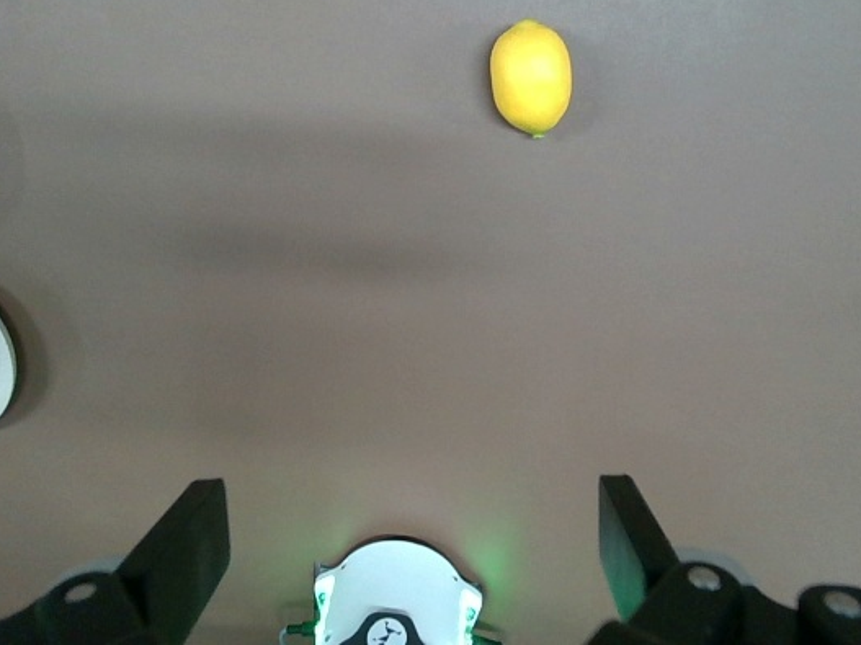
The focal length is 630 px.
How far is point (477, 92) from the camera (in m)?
0.531
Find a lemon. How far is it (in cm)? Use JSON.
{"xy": [531, 77], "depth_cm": 48.2}
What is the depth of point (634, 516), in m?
0.127
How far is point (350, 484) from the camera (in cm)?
65.8
